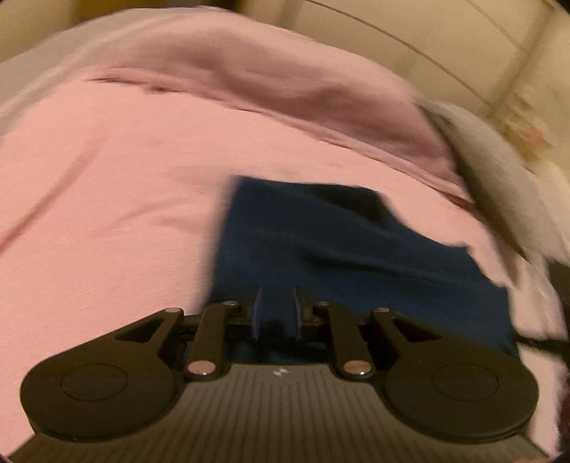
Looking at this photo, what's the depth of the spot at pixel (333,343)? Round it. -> 0.07 meters
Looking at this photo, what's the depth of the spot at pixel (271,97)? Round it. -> 0.38 meters
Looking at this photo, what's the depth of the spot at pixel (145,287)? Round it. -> 0.18 meters
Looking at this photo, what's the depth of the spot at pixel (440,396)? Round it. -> 0.04 meters
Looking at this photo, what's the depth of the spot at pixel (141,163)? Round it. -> 0.25 meters
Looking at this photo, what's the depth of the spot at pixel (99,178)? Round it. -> 0.22 meters
